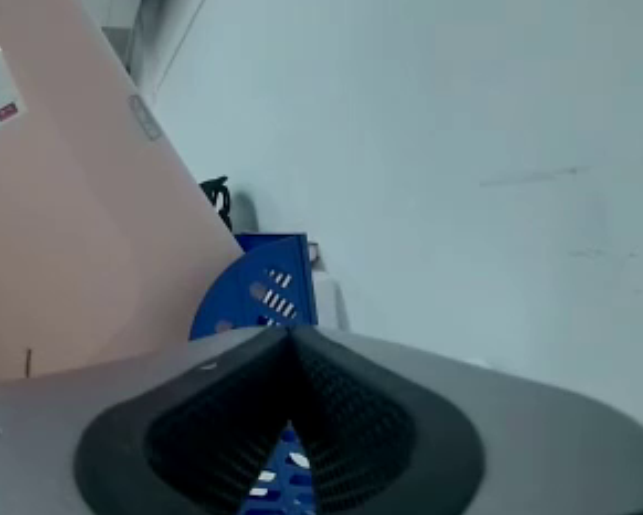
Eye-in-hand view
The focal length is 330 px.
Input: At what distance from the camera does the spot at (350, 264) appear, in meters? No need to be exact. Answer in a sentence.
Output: In this image, the depth of the spot at (350, 264) is roughly 0.90 m.
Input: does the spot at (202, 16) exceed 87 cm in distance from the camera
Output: Yes.
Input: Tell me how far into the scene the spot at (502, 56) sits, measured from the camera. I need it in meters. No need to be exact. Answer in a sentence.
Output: The spot at (502, 56) appears at a camera distance of 0.43 m.
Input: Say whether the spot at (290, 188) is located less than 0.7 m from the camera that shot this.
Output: No.
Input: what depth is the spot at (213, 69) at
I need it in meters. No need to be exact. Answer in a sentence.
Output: The z-distance from the camera to the spot at (213, 69) is 1.40 m.
